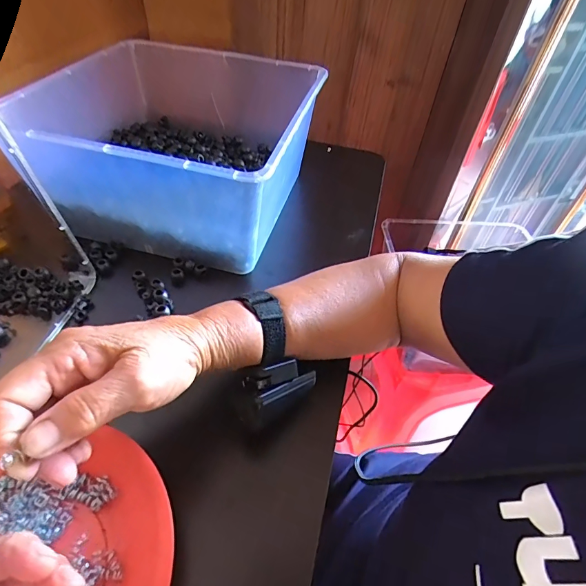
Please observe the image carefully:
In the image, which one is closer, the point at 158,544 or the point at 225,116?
the point at 158,544

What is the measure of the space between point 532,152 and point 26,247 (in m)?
0.91

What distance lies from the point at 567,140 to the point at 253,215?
0.77 m

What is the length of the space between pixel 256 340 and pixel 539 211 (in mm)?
925

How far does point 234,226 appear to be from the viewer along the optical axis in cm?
39.1

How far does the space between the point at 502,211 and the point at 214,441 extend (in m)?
0.85

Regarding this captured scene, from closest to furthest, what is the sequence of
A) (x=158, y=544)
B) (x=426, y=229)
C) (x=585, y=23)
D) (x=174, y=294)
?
(x=158, y=544) → (x=174, y=294) → (x=585, y=23) → (x=426, y=229)

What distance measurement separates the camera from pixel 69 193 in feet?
1.35

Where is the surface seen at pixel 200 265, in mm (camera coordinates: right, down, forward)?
(-107, -32, 442)

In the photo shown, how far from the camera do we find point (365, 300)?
0.33m

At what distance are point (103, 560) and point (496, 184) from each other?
88.1 cm

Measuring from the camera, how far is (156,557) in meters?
0.25

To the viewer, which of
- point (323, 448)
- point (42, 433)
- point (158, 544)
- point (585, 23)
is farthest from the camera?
point (585, 23)

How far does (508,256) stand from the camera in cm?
27.4

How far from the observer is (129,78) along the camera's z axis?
550 millimetres

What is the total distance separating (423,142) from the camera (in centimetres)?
108.0

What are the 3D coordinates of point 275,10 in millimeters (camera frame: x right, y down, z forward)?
(-27, -440, 595)

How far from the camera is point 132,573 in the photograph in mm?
247

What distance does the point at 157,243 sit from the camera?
1.432ft

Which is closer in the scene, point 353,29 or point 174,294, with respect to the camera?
point 174,294

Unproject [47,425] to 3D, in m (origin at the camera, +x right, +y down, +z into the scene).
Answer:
(-0.124, 0.067, 0.195)

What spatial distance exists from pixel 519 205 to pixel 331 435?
812 mm

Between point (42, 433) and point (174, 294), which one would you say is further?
point (174, 294)
